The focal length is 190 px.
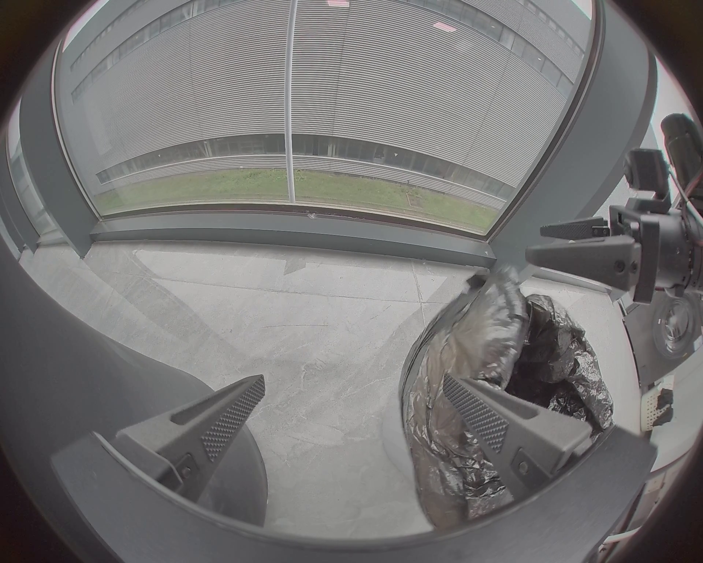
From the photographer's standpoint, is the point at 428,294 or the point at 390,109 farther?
the point at 428,294

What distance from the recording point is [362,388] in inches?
11.51

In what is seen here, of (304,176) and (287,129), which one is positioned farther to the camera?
(304,176)

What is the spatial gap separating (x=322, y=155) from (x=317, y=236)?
17.7 cm

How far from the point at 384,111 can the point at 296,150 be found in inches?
7.60

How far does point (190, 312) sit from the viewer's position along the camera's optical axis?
12.24 inches

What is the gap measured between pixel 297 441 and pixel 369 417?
11.9cm

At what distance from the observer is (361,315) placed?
1.207 ft

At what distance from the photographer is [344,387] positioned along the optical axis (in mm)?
289

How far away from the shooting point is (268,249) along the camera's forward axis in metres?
0.424

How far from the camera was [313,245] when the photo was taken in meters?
0.436

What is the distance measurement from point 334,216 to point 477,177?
1.197 feet

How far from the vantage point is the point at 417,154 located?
34.4 cm

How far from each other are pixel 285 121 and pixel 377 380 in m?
0.508

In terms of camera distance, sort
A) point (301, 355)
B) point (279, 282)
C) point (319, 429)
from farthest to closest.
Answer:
point (279, 282) > point (301, 355) > point (319, 429)

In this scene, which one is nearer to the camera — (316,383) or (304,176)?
(316,383)

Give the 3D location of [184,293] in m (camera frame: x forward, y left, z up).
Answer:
(0.329, 0.363, -0.024)

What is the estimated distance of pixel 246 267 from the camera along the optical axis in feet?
1.277

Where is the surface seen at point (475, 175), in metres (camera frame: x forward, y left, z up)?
(0.365, -0.294, 0.255)

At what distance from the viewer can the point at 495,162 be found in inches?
12.97

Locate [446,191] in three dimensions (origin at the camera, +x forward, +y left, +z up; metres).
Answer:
(0.410, -0.232, 0.224)

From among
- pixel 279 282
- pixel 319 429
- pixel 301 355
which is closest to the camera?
pixel 319 429

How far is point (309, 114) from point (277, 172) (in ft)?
0.495
